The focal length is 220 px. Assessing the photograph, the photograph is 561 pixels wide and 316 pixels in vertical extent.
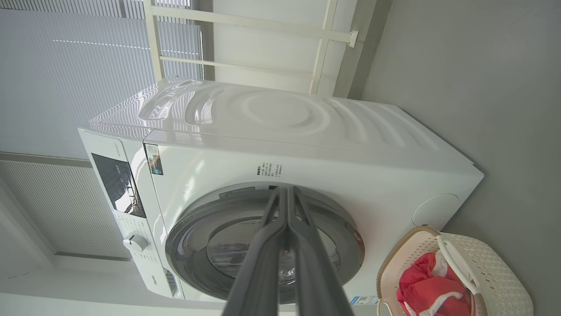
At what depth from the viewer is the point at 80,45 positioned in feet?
4.08

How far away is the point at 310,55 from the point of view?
4.155 ft

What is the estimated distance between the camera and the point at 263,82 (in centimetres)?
134.2

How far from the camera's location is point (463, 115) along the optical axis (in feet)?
1.81

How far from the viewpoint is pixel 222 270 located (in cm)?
62.2

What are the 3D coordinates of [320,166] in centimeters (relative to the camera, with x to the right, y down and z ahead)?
(8.2, -1.7, 42.5)

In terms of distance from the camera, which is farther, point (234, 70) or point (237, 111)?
point (234, 70)

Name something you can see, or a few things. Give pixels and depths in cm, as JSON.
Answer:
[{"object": "white rail", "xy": [245, 19], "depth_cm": 110.4}]

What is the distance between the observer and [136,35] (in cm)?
126.1

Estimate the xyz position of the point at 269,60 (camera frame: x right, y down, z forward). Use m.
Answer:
(-0.057, -0.680, 1.283)

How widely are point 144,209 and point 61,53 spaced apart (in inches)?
58.93

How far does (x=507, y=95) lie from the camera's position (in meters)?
0.44

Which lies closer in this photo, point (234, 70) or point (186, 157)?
point (186, 157)

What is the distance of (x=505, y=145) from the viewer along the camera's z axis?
1.438ft

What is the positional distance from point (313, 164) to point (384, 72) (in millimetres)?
808

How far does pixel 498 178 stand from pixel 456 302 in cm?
27.9

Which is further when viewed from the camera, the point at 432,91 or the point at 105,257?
the point at 105,257

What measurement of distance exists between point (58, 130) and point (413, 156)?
2121mm
